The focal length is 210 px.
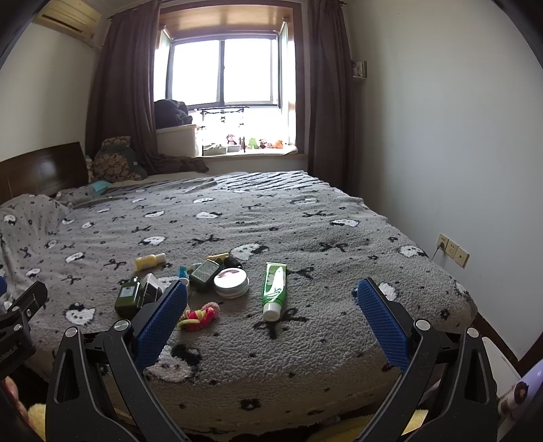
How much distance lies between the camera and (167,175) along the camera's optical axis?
5.155 ft

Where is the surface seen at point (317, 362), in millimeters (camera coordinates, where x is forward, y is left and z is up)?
(237, -65, -192)

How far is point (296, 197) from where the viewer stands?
0.882m

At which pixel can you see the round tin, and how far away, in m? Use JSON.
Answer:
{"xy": [231, 282], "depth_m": 0.369}

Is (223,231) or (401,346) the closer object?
(401,346)

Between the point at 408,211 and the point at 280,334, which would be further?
the point at 408,211

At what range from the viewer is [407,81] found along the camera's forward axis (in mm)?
995

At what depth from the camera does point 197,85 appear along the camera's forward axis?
2018mm

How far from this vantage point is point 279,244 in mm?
546

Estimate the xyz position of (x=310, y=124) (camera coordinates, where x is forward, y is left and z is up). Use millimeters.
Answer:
(1693, -347, 878)

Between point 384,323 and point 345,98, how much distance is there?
201.5cm

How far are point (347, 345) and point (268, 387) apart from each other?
12.8 cm

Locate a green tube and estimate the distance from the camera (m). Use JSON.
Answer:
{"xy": [274, 285], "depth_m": 0.376}

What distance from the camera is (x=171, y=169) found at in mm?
1619

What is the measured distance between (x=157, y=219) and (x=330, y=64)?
185.6 centimetres

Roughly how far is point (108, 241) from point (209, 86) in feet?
7.453

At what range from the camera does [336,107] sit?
5.172 feet

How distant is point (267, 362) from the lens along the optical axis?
0.794 feet

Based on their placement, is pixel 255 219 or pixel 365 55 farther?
pixel 365 55
